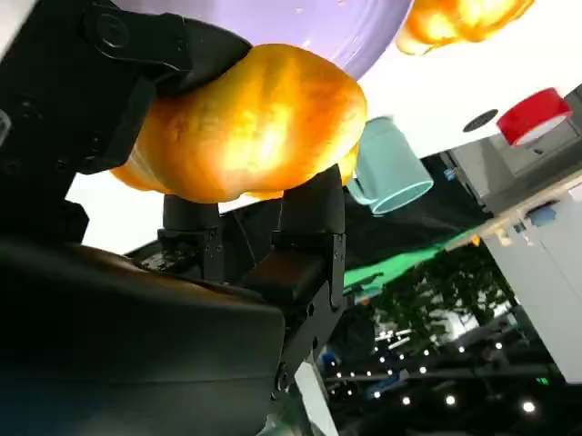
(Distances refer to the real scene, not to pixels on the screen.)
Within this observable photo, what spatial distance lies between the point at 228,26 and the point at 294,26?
1.77 inches

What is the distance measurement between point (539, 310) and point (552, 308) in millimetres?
77

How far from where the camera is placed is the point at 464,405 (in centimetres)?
374.1

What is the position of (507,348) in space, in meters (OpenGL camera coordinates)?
(2.261, -1.327, -3.684)

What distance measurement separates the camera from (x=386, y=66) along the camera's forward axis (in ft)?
1.064

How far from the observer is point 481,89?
0.449 meters

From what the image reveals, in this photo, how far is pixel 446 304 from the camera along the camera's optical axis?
3.561m

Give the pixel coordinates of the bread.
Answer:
(245,127)

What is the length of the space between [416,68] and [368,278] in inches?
31.15

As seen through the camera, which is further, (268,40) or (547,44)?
(547,44)

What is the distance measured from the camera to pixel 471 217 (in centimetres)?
105.7

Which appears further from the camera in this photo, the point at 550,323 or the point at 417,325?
the point at 417,325

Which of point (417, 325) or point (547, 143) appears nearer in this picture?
point (547, 143)

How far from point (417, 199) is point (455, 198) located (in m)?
0.149

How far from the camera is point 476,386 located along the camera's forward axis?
3768 millimetres

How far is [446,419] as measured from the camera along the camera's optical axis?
3693 mm

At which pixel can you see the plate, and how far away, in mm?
(300, 27), 237 mm

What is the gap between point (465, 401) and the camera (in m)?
3.750

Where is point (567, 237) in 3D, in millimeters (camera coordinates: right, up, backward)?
(1497, -86, -1908)
